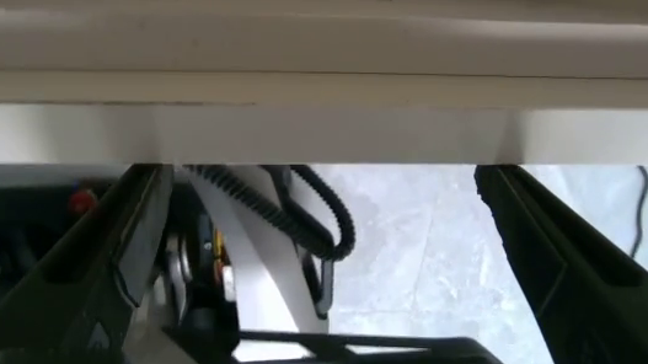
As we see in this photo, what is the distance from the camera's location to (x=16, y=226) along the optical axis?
0.468 meters

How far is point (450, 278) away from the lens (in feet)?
3.063

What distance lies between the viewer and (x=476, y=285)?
0.954 m

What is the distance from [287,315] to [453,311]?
601 mm

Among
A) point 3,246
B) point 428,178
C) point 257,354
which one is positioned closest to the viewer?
point 257,354

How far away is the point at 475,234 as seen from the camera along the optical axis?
870 mm

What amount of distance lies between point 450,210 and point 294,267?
42.2 centimetres

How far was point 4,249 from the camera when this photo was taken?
0.474 m

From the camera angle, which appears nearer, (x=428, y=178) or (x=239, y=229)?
(x=239, y=229)

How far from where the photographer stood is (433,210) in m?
0.825

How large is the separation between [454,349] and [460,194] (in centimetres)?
53.9

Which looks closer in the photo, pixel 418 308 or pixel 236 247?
pixel 236 247

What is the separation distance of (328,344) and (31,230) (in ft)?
1.319

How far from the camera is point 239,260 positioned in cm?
49.6

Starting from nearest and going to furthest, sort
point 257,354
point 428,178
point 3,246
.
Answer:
point 257,354 → point 3,246 → point 428,178

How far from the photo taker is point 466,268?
3.026 ft

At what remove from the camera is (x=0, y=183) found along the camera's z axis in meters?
0.450

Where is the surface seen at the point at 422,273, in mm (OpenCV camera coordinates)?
(218, 204, 916)

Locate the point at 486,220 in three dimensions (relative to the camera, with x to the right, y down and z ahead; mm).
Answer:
(332, 79, 851)

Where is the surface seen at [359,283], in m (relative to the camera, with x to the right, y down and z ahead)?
(0.079, 0.227, 0.915)

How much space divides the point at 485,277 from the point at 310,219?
594mm

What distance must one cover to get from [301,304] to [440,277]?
1.586 ft

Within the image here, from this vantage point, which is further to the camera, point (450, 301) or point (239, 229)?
point (450, 301)
